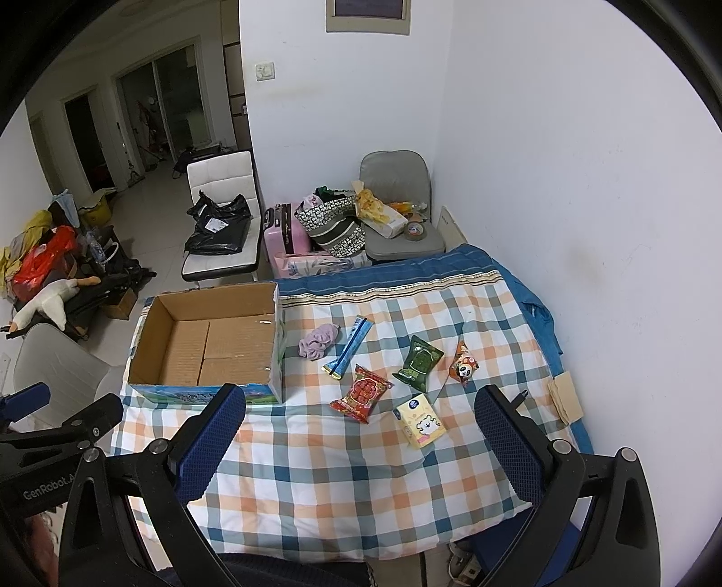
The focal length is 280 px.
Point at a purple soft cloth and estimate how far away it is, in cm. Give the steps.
Position in the image: (312, 347)
Edges: (301, 356), (338, 328)
Size in the image = √((338 - 301)² + (356 - 328)²) = 46 px
Physical size ≈ 10.6 cm
Distance from the camera = focal length · physical size / size in the image = 280 · 10.6 / 46 = 64.5 cm
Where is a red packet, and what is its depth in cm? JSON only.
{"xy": [357, 404], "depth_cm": 52.5}
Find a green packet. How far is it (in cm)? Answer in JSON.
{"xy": [422, 357], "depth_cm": 57.9}
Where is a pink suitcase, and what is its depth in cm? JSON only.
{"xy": [284, 235], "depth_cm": 134.7}
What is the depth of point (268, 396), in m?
0.500
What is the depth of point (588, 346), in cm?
51.3
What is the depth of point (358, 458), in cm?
47.5
